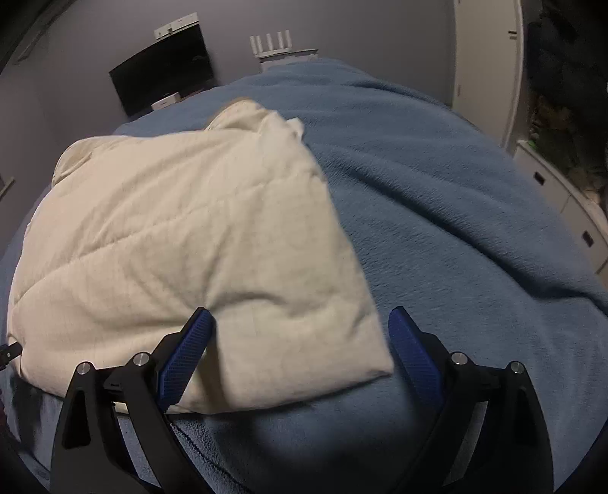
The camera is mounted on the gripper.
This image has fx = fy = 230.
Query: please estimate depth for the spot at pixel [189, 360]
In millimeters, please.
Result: 78 mm
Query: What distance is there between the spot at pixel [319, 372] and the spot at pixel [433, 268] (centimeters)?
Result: 9.9 cm
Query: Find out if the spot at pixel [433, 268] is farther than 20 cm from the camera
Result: no
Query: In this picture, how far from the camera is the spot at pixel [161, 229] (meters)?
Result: 0.107 m
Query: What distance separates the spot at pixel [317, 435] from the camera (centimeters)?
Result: 8.9 cm
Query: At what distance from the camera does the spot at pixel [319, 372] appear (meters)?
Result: 0.092 m
